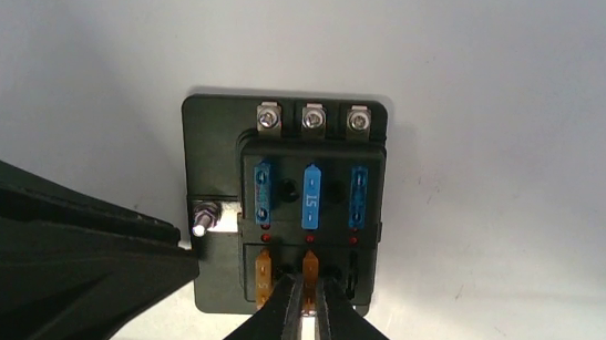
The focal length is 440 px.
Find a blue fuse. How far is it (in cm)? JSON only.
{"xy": [311, 174], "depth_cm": 13.1}
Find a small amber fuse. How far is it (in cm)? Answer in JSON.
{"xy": [263, 265], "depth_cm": 14.4}
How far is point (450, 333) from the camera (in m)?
0.185
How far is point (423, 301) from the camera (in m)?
0.179
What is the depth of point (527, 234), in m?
0.167
